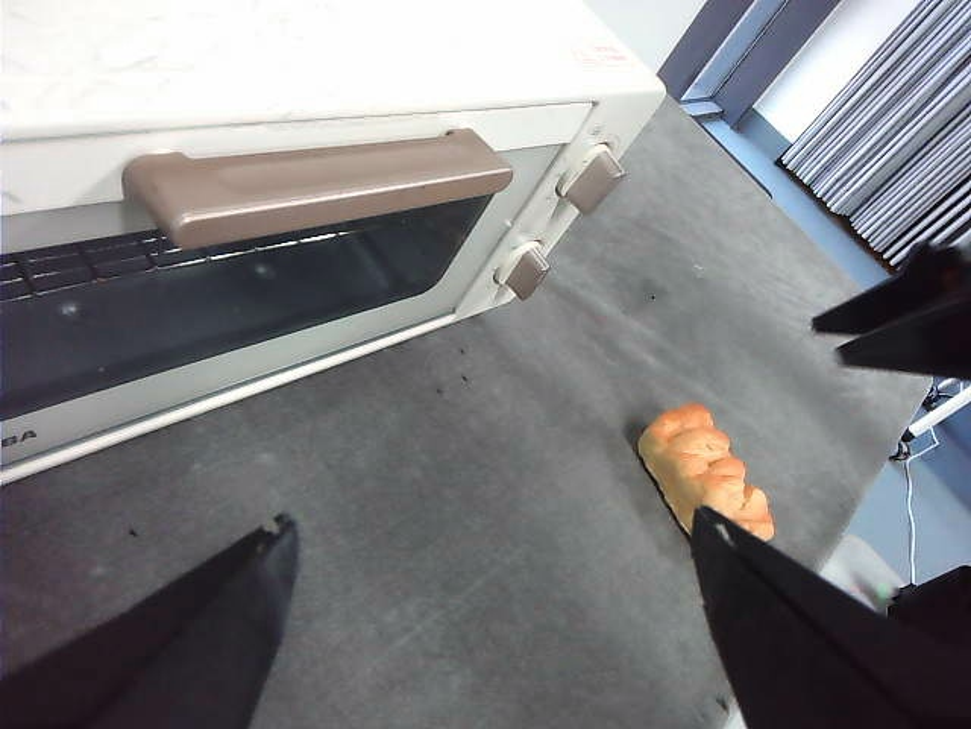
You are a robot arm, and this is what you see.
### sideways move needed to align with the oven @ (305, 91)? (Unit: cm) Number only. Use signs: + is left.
6.1

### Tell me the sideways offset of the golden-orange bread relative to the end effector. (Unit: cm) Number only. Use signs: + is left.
-13.8

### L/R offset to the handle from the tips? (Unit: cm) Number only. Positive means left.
5.6

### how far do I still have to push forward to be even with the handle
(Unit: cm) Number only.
11.8

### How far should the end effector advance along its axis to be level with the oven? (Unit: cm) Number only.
12.9

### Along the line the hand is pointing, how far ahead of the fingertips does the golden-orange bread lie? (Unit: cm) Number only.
30.1

